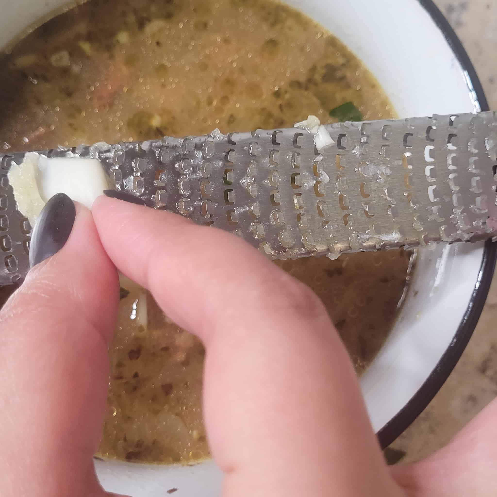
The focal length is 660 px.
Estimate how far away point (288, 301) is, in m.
0.13
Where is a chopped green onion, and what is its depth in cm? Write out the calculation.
Pixel: (346, 112)
Edges: (329, 111), (361, 114)
Size in the image = √((361 - 329)² + (114 - 111)²) = 32 px
Physical size ≈ 1.1 cm
Distance from the camera = focal length · physical size / size in the image = 660 · 1.1 / 32 = 22.7 cm
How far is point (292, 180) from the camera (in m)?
0.18
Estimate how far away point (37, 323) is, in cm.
14.3
